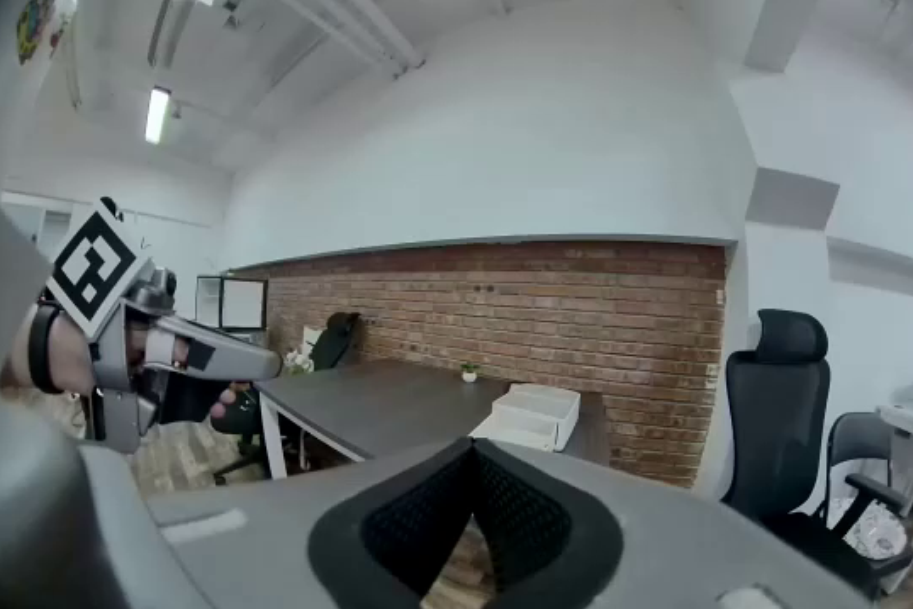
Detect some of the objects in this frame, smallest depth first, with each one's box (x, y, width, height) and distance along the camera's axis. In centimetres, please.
white tray: [472, 385, 108, 66], 59.0 cm
black office chair: [210, 312, 150, 173], 103.7 cm
black chair: [311, 312, 49, 58], 144.3 cm
whiteboard: [221, 278, 44, 51], 170.8 cm

